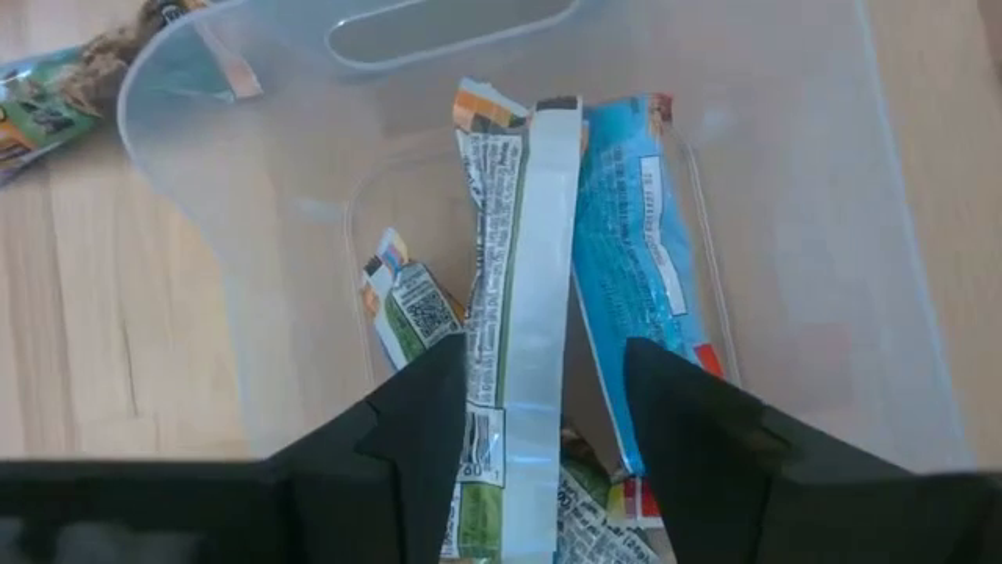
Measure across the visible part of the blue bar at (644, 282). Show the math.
Physical size: about 3.0 cm
Opposite edges: (580, 299), (692, 271)
Apparent size = sqrt((692 - 580)^2 + (299 - 271)^2) = 115 px
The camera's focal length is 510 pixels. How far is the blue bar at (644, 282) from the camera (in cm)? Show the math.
Distance = focal length * physical size / apparent size = 510 * 3.0 / 115 = 13.3 cm
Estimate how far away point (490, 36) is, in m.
0.171
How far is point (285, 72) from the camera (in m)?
0.183
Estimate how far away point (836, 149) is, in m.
0.152
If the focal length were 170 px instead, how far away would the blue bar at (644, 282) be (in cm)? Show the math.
Distance = focal length * physical size / apparent size = 170 * 3.0 / 115 = 4.4 cm
